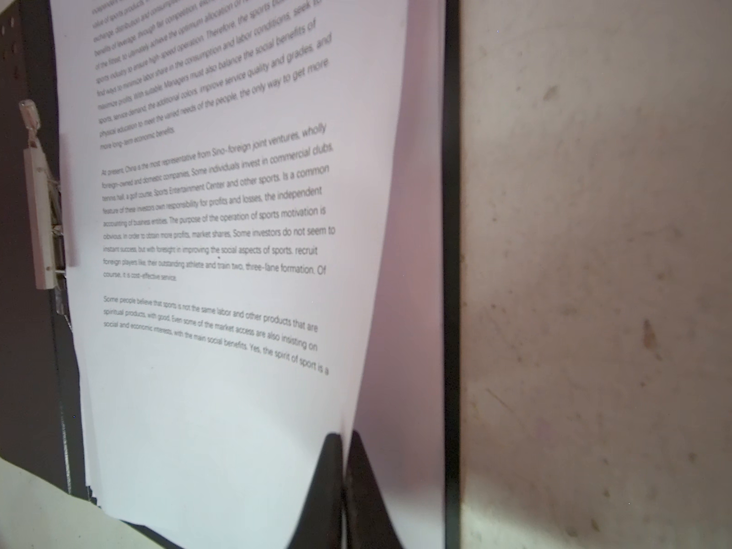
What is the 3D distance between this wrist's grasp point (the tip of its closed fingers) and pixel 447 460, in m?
0.037

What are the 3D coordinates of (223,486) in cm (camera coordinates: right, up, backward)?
(-6.7, -9.3, -13.9)

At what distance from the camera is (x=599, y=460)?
3.44 inches

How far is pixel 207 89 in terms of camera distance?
4.84 inches

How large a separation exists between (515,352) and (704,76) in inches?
2.82

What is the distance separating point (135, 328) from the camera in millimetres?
154

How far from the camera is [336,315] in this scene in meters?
0.110

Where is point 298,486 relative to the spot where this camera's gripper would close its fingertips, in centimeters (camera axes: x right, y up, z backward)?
(-1.8, -3.0, -2.9)

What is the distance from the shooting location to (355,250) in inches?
4.11

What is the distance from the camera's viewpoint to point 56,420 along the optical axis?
20.1 cm

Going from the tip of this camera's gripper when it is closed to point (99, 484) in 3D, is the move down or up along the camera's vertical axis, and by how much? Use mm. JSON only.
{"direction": "down", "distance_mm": 77}

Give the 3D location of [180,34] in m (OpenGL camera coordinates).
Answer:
(-0.081, 0.098, -0.127)

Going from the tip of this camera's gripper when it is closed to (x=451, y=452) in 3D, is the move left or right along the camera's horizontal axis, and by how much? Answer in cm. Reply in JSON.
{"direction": "right", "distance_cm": 3.7}

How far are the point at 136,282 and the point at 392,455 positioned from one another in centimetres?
14.7

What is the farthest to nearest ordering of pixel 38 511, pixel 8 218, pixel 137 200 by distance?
pixel 38 511 → pixel 8 218 → pixel 137 200

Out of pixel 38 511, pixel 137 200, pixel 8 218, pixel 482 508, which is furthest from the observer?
pixel 38 511

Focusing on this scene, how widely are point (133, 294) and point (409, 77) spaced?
162mm

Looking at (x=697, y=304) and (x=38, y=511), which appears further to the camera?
(x=38, y=511)

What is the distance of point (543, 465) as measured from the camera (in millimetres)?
92

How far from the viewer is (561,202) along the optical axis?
86 millimetres

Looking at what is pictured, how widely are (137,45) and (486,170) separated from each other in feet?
0.559

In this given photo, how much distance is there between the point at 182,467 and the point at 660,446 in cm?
18.7

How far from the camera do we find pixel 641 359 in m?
0.083

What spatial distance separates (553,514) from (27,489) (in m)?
0.390

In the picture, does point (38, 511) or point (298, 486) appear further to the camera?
point (38, 511)

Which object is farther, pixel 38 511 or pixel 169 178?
pixel 38 511

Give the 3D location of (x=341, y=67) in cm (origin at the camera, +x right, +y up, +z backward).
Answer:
(-0.9, 6.4, -10.0)
